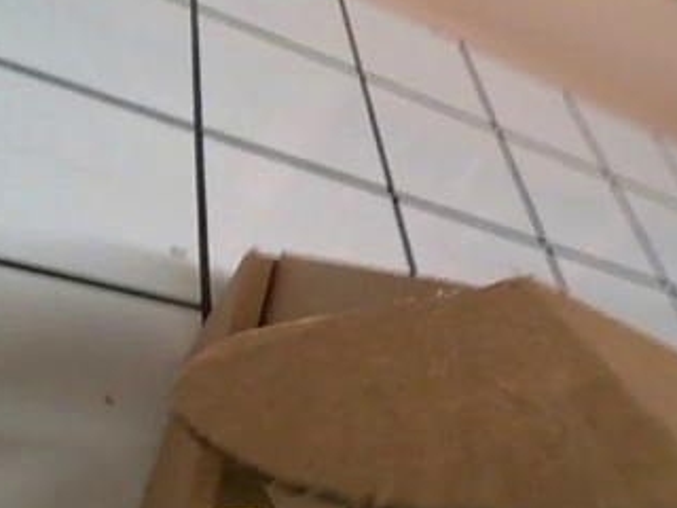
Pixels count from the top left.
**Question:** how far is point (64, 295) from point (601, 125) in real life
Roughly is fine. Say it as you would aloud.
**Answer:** Four hundred sixty-four millimetres

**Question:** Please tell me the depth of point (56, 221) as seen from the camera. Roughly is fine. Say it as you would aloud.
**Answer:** Two hundred eighty-seven millimetres

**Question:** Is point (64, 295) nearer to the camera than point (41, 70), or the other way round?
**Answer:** Point (64, 295)

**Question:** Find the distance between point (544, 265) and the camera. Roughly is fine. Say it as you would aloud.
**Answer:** Four hundred thirty-four millimetres

